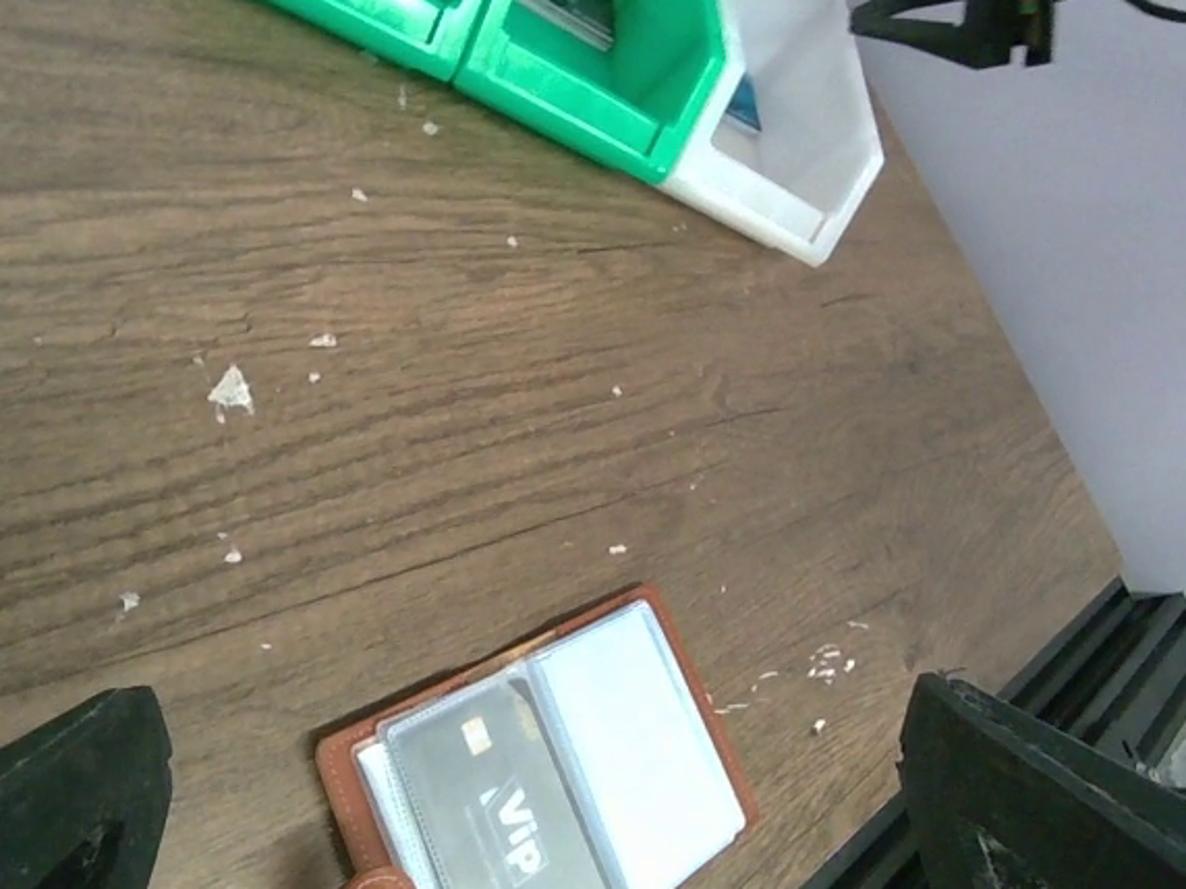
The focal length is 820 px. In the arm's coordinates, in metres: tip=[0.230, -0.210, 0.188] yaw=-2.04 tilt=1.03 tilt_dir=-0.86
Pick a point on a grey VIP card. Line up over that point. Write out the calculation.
Grey VIP card: at (473, 761)
Where the gripper would land: (201, 802)
Error right in the image ≈ 0.080 m
Error up in the image ≈ 0.014 m
Image right, in the arm's axes = (cos(yaw), sin(yaw)) = (cos(-2.04), sin(-2.04)) = (-0.452, -0.892)
Image up, in the arm's axes = (-sin(yaw), cos(yaw)) = (0.892, -0.452)
Move = error right × image right + error up × image up = 0.080 × (-0.452, -0.892) + 0.014 × (0.892, -0.452) = (-0.024, -0.078) m
New position = tip + move = (0.230, -0.210) + (-0.024, -0.078) = (0.206, -0.288) m
Distance to move = √((-0.024)² + (-0.078)²) = 0.082 m
Lined up before the move (within 0.02 m)? 0.082 ≥ 0.02, so no
